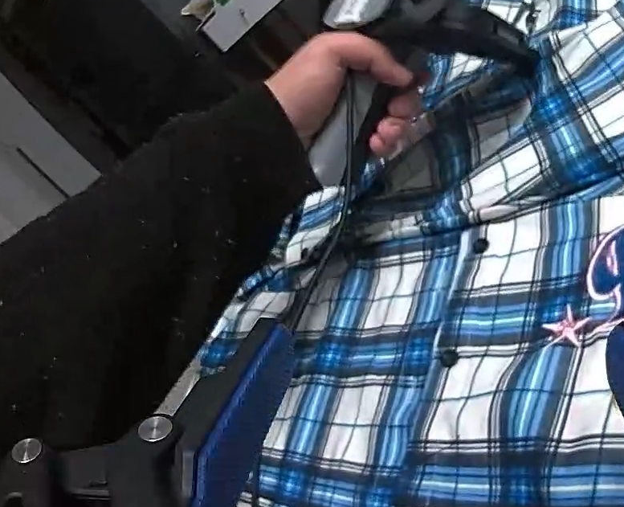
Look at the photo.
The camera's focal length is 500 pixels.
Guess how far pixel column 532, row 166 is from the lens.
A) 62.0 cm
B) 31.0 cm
B) 31.0 cm
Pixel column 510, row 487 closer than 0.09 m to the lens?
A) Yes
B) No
B) No
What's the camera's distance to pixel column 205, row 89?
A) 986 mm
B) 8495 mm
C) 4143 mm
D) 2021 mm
D) 2021 mm
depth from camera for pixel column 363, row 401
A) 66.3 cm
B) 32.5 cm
B) 32.5 cm
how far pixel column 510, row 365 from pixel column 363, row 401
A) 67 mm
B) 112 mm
B) 112 mm
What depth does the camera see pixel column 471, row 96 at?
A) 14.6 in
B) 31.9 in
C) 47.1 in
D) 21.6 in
A) 14.6 in
